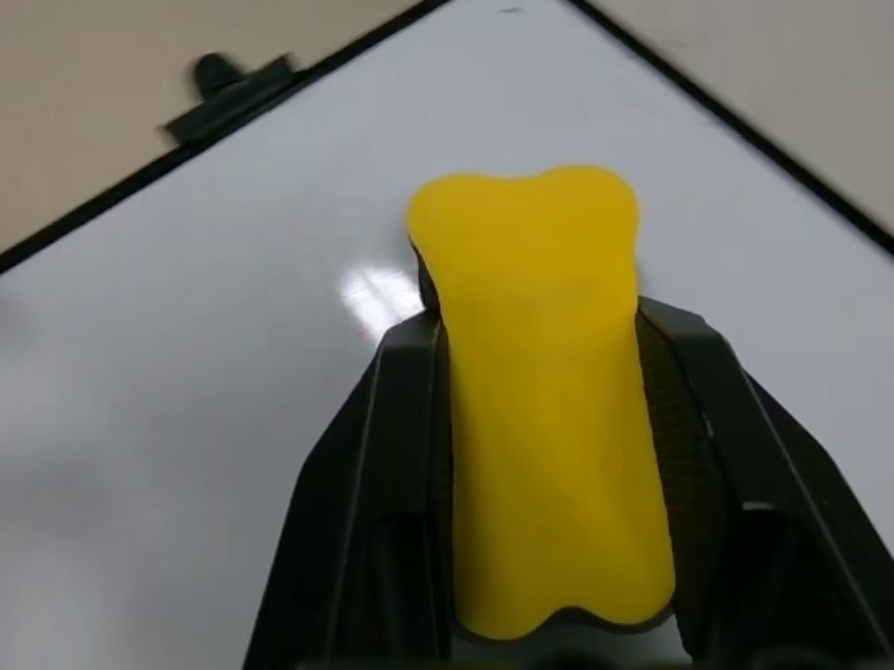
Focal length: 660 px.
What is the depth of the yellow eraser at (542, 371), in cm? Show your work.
Physical span ≈ 6.4 cm
Edges: (518, 177), (573, 605)
Apparent span = √((573 − 518)² + (605 − 177)²) = 432 px
Distance from the camera = focal length × physical span / apparent span = 660 × 6.4 / 432 = 9.8 cm
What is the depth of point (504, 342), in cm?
9.4
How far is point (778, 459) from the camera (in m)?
0.065
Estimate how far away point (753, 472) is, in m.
0.063
